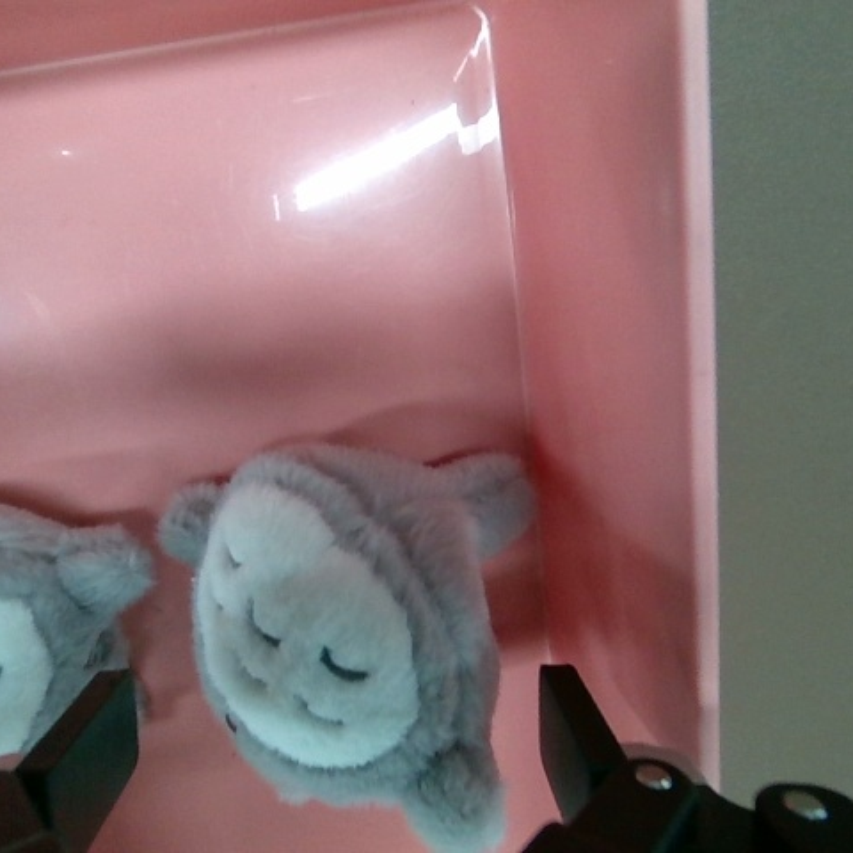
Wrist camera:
The answer for where the pink bin seen at column 139, row 244 is vertically in the image relative to the plush toy seen at column 349, row 665 is up.
The pink bin seen at column 139, row 244, when compared with the plush toy seen at column 349, row 665 in the photo, sits on the left.
